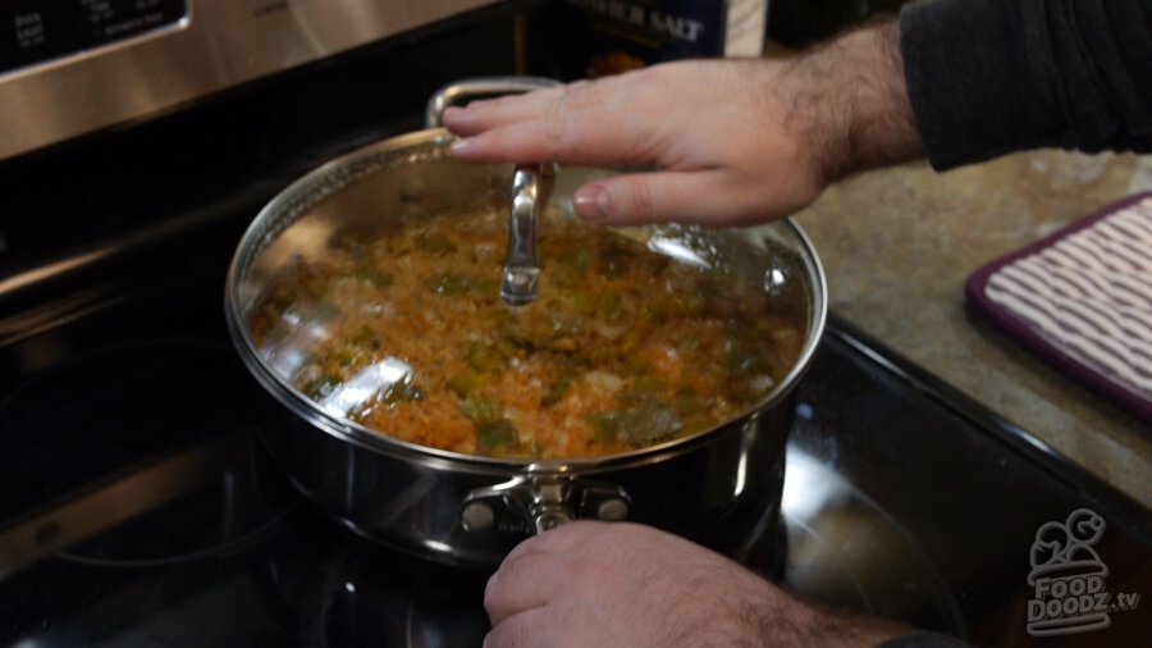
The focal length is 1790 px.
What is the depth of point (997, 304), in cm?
100.2
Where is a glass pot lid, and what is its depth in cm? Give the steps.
Position in the image: (484, 361)
Edge pixels: (228, 284), (812, 346)
Size in pixels = √((812 − 228)² + (346 − 284)²) = 587 px
Actual size ≈ 28.5 cm
Distance = focal length × actual size / size in pixels = 1790 × 28.5 / 587 = 86.9 cm
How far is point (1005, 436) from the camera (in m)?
0.92
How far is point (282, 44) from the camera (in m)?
0.94
